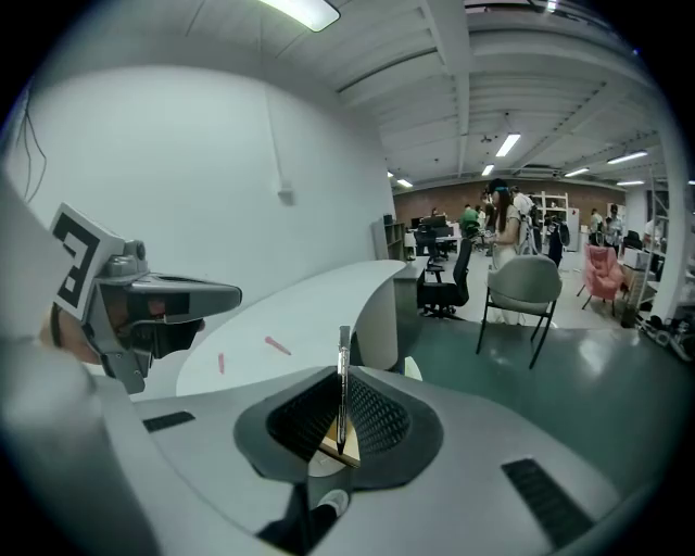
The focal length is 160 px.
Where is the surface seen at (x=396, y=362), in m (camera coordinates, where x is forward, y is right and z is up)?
(1.178, 0.405, -0.601)

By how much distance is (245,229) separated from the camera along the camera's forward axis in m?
0.721

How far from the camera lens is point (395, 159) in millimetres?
3276

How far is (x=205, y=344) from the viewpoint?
45.6 cm

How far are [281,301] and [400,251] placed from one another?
183.0 centimetres

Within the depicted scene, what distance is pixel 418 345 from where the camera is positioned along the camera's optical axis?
4.251 feet

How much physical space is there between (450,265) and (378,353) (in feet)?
12.170

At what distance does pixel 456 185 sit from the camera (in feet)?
13.496

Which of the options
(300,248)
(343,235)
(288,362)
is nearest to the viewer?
(288,362)

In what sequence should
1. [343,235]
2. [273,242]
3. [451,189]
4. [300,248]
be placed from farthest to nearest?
[451,189], [343,235], [300,248], [273,242]

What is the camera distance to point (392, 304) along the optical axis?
984 millimetres

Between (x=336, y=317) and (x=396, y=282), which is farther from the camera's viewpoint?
(x=396, y=282)

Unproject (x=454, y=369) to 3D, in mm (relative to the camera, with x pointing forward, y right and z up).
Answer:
(974, 784, -608)

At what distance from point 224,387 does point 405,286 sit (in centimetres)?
167.9

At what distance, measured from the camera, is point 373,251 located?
1786mm

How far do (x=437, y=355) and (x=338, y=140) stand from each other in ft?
6.659

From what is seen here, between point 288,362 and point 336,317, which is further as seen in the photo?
point 336,317

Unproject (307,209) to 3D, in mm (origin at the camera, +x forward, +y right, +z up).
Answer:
(1027, -242, 500)

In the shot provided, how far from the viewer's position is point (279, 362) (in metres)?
0.355

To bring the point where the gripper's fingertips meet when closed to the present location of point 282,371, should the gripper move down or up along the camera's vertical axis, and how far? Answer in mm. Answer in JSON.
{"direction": "down", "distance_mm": 137}

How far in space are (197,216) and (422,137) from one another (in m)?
3.646

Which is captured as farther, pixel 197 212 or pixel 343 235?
pixel 343 235

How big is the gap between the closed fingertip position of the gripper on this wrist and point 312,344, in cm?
32.1

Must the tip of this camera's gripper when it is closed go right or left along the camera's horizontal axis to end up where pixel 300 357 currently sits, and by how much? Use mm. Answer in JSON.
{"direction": "left", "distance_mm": 96}

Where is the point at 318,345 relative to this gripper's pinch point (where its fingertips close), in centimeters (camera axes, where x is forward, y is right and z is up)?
(28.6, -5.6, -9.9)

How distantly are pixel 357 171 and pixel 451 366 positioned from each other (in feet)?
6.337

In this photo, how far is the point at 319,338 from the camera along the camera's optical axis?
42.3 centimetres
